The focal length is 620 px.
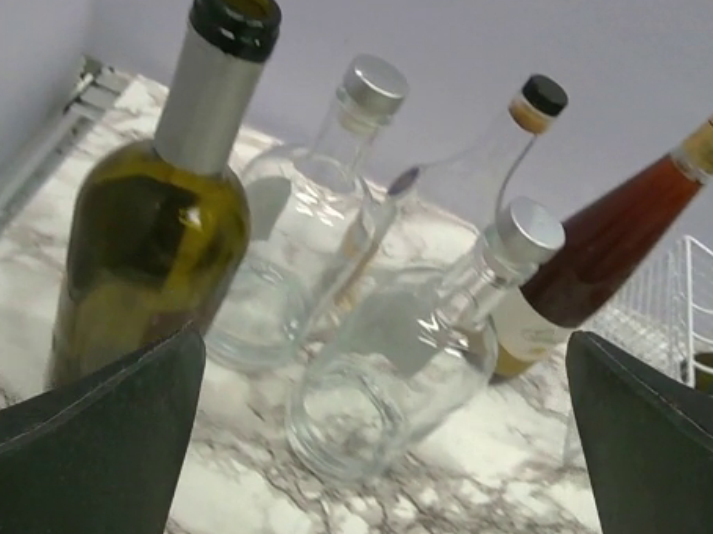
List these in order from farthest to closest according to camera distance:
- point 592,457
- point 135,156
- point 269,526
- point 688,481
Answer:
point 269,526
point 135,156
point 592,457
point 688,481

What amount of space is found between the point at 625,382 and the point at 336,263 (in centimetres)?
29.8

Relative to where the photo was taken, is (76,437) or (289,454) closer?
(76,437)

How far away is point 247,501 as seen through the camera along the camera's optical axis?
402mm

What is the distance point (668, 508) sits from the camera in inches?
3.50

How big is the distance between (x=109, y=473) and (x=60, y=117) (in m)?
0.522

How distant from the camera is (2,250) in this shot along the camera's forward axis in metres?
0.438

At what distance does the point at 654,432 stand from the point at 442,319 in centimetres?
25.0

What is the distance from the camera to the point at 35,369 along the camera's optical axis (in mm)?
399

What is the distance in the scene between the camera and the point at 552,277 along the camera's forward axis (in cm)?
45.9

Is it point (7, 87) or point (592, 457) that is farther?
point (7, 87)

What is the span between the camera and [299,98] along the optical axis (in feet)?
1.994

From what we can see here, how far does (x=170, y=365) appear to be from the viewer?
133 millimetres

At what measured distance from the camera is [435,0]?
51.9cm

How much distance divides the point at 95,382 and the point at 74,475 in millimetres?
19

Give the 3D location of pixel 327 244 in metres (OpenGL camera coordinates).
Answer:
(-0.017, 0.014, -0.384)

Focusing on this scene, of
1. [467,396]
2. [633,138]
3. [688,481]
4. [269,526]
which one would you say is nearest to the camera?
[688,481]

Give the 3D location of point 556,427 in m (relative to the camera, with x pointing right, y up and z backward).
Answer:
(0.185, -0.149, -0.554)

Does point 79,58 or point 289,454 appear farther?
point 79,58

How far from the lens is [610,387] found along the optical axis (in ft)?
0.377

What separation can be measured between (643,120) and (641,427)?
0.541 m

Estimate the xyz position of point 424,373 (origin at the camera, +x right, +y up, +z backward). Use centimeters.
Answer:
(4.1, -6.3, -36.4)

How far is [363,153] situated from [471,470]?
0.919ft
